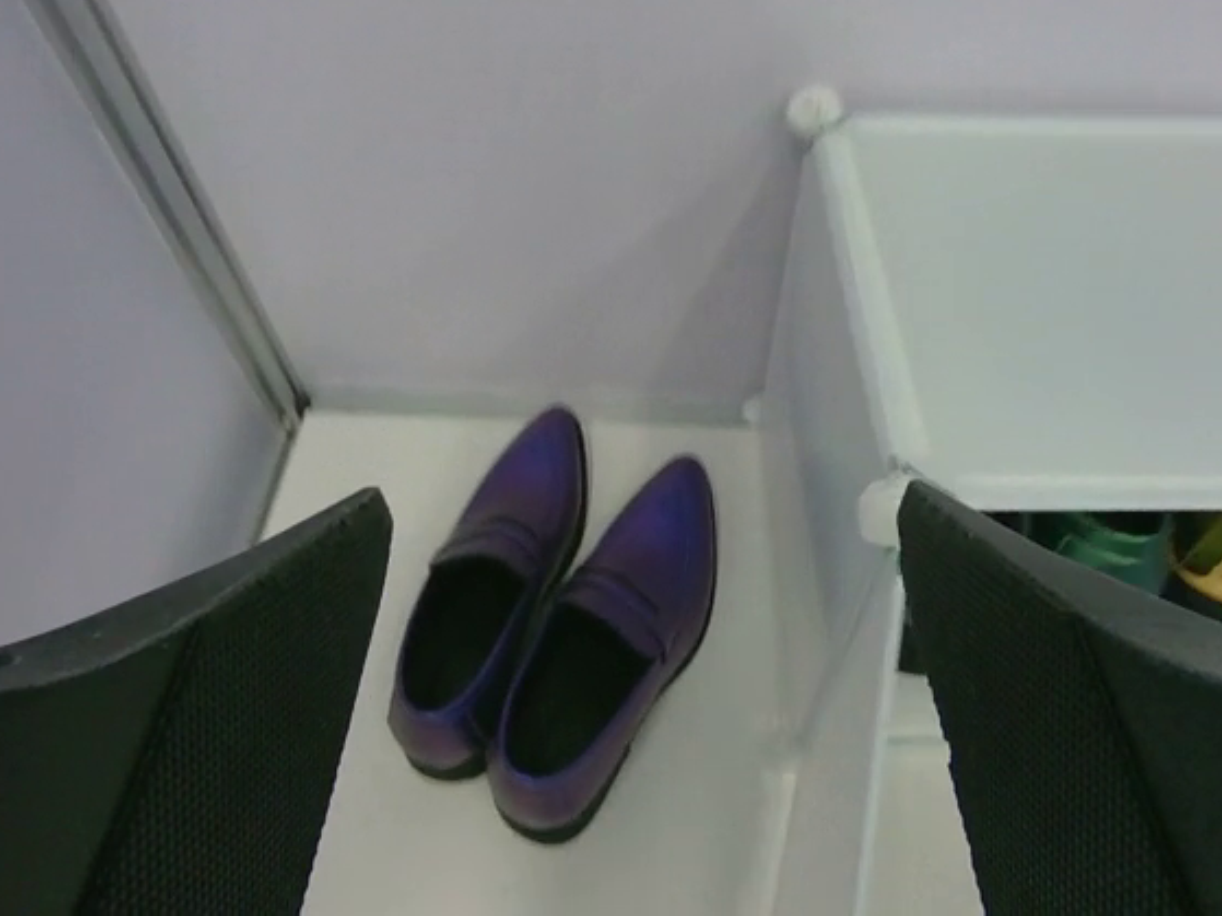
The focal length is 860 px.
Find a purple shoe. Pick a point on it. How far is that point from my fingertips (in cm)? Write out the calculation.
Where the fingertips would meet: at (636, 502), depth ≈ 14.9 cm
Purple shoe: at (514, 538), depth ≈ 60.9 cm
Ahead = object depth - fingertip depth = 60.9 - 14.9 = 46.0 cm
Right of the fingertips ≈ -9.2 cm
Down from the fingertips ≈ 8.4 cm
Total distance = √(ahead² + right² + down²) = √(46.0² + (-9.2)² + 8.4²) = 47.7 cm
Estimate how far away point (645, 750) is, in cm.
60.7
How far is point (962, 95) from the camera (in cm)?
54.4
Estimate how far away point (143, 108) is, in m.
0.555
